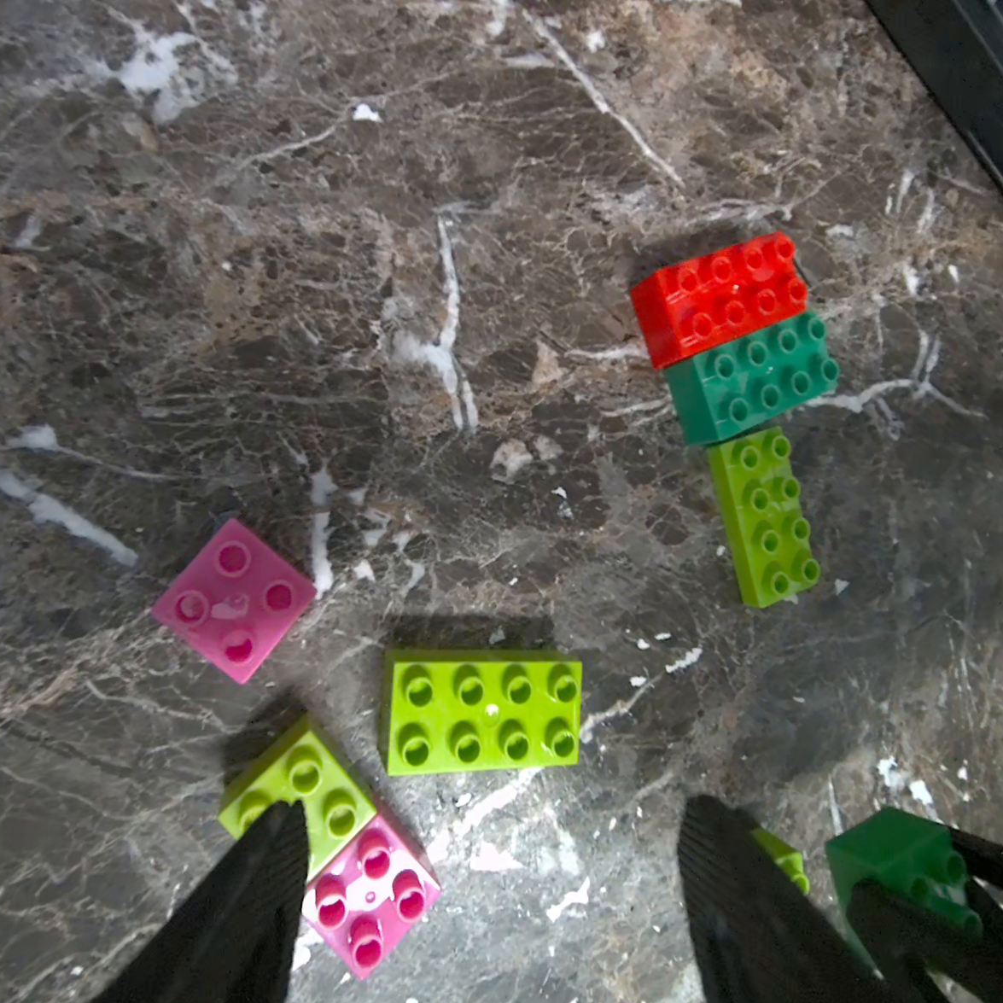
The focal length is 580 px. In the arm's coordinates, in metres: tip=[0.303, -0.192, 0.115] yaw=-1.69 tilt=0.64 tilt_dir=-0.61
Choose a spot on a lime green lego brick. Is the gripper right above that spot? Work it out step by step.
Lime green lego brick: pixel (296, 770)
Spot straight below the gripper: (395, 700)
Offset right in the picture ≈ -0.028 m
Offset up in the picture ≈ -0.015 m
Picture right, in the arm's axes = (cos(yaw), sin(yaw)) = (cos(-1.69), sin(-1.69)) = (-0.119, -0.993)
Picture up, in the arm's axes = (-sin(yaw), cos(yaw)) = (0.993, -0.119)
Move = offset right × picture right + offset up × picture up = -0.028 × (-0.119, -0.993) + (-0.015) × (0.993, -0.119) = (-0.012, 0.030) m
Goal = tip + move = (0.303, -0.192) + (-0.012, 0.030) = (0.291, -0.162) m
Distance to move = √((-0.012)² + 0.030²) = 0.032 m
Lined up (within 0.02 m)? 0.032 ≥ 0.02, so no
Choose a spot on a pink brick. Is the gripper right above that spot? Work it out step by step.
Pink brick: pixel (239, 595)
Spot straight below the gripper: (395, 700)
Offset right in the picture ≈ -0.044 m
Offset up in the picture ≈ 0.031 m
Picture right, in the arm's axes = (cos(yaw), sin(yaw)) = (cos(-1.69), sin(-1.69)) = (-0.119, -0.993)
Picture up, in the arm's axes = (-sin(yaw), cos(yaw)) = (0.993, -0.119)
Move = offset right × picture right + offset up × picture up = -0.044 × (-0.119, -0.993) + 0.031 × (0.993, -0.119) = (0.036, 0.040) m
Goal = tip + move = (0.303, -0.192) + (0.036, 0.040) = (0.339, -0.152) m
Distance to move = √(0.036² + 0.040²) = 0.054 m
Lined up (within 0.02 m)? 0.054 ≥ 0.02, so no
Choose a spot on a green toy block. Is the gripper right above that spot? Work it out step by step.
Green toy block: pixel (478, 709)
Spot straight below the gripper: (395, 700)
Offset right in the picture ≈ 0.027 m
Offset up in the picture ≈ -0.005 m
Picture right, in the arm's axes = (cos(yaw), sin(yaw)) = (cos(-1.69), sin(-1.69)) = (-0.119, -0.993)
Picture up, in the arm's axes = (-sin(yaw), cos(yaw)) = (0.993, -0.119)
Move = offset right × picture right + offset up × picture up = 0.027 × (-0.119, -0.993) + (-0.005) × (0.993, -0.119) = (-0.008, -0.026) m
Goal = tip + move = (0.303, -0.192) + (-0.008, -0.026) = (0.295, -0.218) m
Distance to move = √((-0.008)² + (-0.026)²) = 0.027 m
Lined up (within 0.02 m)? 0.027 ≥ 0.02, so no
